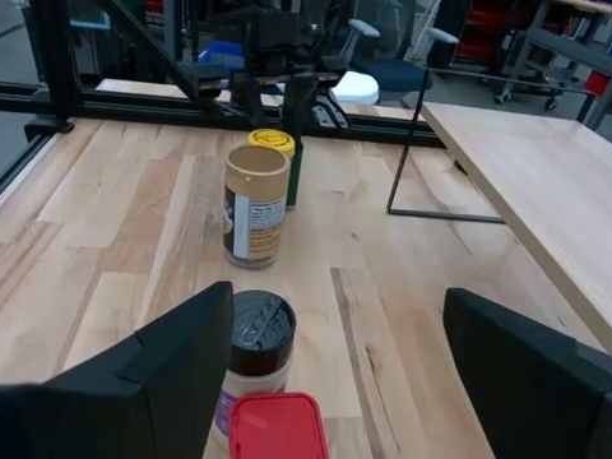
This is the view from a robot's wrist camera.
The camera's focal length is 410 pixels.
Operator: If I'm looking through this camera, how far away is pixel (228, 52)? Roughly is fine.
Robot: approx. 2.16 metres
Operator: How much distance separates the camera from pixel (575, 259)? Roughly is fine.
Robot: approx. 0.25 metres
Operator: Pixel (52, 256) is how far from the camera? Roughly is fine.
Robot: approx. 0.39 metres
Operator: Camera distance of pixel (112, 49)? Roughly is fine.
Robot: approx. 2.45 metres
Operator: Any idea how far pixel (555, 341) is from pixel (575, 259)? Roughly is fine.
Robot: approx. 0.21 metres
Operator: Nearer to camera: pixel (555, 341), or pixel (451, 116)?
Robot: pixel (555, 341)
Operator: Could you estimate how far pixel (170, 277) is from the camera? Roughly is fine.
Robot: approx. 0.39 metres
